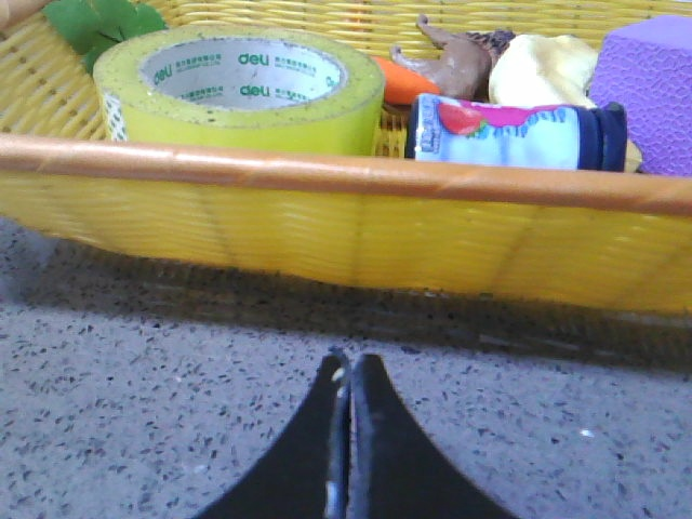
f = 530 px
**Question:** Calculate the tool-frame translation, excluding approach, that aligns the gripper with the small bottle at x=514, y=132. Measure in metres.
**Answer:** 0.062 m to the right, 0.042 m up

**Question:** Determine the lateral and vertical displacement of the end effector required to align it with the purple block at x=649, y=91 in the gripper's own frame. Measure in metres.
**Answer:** 0.139 m to the right, 0.052 m up

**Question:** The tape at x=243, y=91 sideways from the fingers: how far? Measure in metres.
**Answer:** 0.050 m to the left

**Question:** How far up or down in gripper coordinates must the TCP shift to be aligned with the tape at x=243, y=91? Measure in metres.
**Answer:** 0.052 m up

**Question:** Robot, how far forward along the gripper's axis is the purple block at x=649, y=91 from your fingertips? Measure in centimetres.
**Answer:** Roughly 15.5 cm

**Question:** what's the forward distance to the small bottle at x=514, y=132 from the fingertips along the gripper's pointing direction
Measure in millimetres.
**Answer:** Roughly 102 mm

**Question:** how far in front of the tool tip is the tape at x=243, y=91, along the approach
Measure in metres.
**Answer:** Roughly 0.169 m

